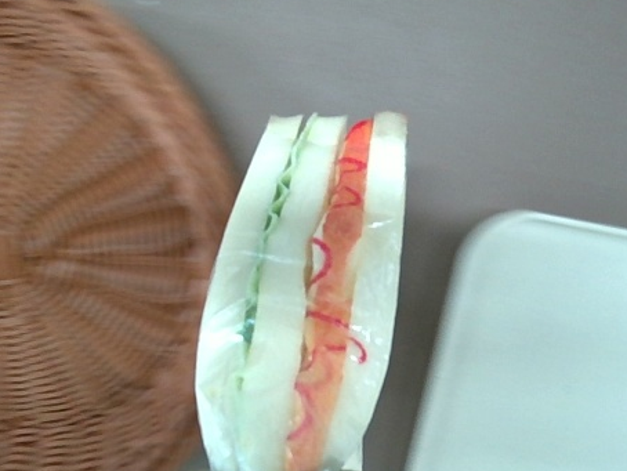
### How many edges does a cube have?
A cube has twelve edges.

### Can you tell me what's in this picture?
A layered toy-like sandwich in clear wrapping is held over a grey surface, between a round brown woven basket and a pale rounded-corner object.

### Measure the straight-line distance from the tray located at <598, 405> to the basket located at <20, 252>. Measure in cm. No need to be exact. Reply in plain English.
From the tray located at <598, 405> to the basket located at <20, 252> it is 34 centimeters.

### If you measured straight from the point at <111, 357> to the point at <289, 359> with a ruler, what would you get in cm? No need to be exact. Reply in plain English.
A string stretched from the point at <111, 357> to the point at <289, 359> would measure 22 centimeters.

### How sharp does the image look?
Somewhat blurry, especially the background.

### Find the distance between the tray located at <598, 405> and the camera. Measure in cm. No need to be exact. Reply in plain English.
The camera sees the tray located at <598, 405> at a depth of 30 centimeters.

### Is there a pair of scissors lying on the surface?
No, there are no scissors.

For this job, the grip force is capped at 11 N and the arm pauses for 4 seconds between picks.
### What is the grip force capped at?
The grip force is capped at 11 N.

